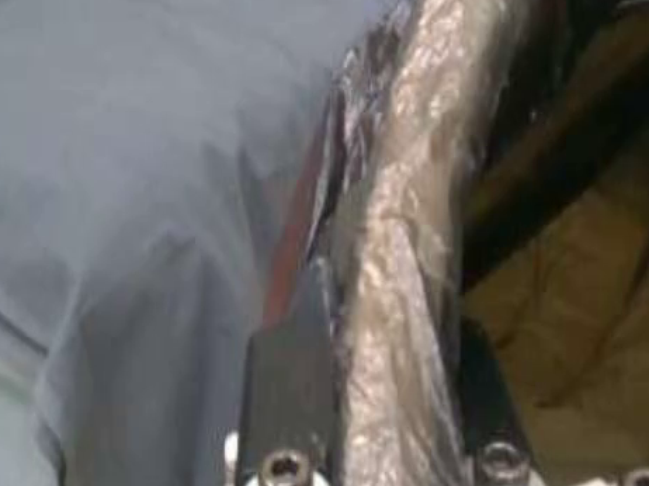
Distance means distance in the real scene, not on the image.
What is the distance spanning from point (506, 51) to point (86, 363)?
0.931ft

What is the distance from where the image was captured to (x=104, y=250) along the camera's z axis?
35.4 centimetres

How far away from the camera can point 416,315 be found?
0.104 metres

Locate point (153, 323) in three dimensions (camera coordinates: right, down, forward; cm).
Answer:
(-9.4, 3.4, 37.6)

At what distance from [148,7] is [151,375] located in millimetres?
275

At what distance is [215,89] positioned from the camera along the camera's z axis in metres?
0.468

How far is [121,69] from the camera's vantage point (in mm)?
474

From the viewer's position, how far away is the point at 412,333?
103 millimetres

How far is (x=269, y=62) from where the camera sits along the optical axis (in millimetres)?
513

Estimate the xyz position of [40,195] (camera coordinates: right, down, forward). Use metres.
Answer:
(-0.153, -0.019, 0.367)

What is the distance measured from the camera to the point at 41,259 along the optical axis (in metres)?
0.353

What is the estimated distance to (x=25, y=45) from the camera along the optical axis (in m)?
0.490

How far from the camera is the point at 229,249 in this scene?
42.0cm

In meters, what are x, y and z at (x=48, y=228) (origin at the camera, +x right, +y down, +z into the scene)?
(-0.145, -0.005, 0.358)
